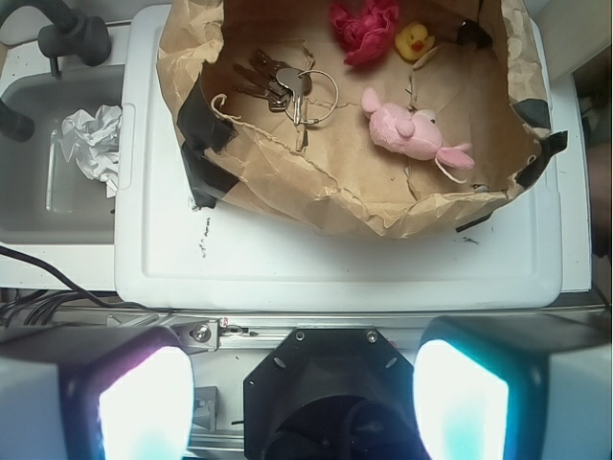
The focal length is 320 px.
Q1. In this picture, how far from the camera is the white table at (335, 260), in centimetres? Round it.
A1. Close to 28cm.

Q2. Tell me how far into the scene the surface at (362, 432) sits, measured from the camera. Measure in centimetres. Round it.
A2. Approximately 19cm.

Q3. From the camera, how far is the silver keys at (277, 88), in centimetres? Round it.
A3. Its depth is about 29cm.

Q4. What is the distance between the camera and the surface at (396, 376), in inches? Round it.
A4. Estimated at 10in.

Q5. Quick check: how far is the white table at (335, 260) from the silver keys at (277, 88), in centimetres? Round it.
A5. I get 16cm.

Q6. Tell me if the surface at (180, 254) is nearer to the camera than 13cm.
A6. no

